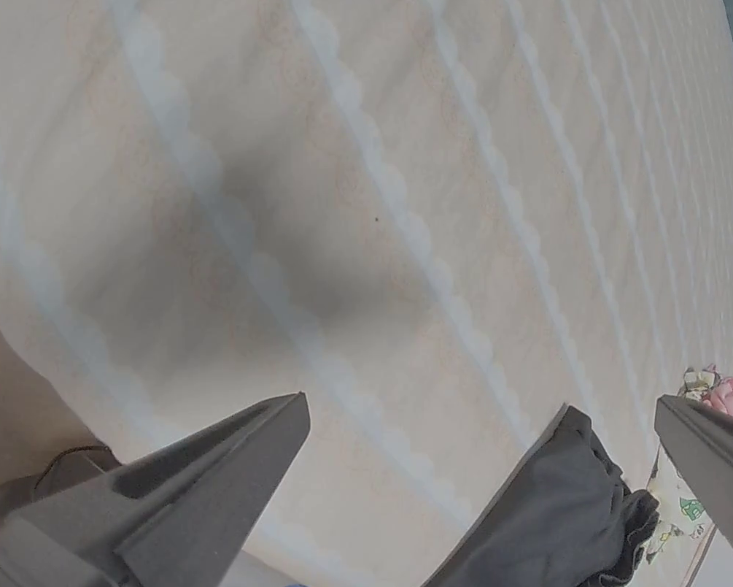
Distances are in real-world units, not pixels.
1. Calculate the distance from the point at (498, 46) to the point at (491, 545). No need to be exact. Use a full sentence.
In the real scene, the point at (498, 46) and the point at (491, 545) are separated by 14 inches, point to point.
2. What's the camera-distance offset of the point at (491, 545) beyond the point at (188, 24)? No need to be exact. Use a full sentence.
From the camera, the point at (491, 545) is more distant than the point at (188, 24) by 5 inches.
3. Between the point at (261, 21) and the point at (630, 231), which is further from where the shot was taken? Use a full sentence.
Between the point at (630, 231) and the point at (261, 21), the one lying at greater depth is the point at (630, 231).
4. Tell me the distance between the camera and the point at (424, 265). No need to be exact. Use a full sentence.
The point at (424, 265) sits 8 inches from the camera.
5. Let me check the distance from the point at (424, 265) to the point at (261, 21). No need to be exact. Use a full sentence.
The actual distance between the point at (424, 265) and the point at (261, 21) is close to 6 inches.
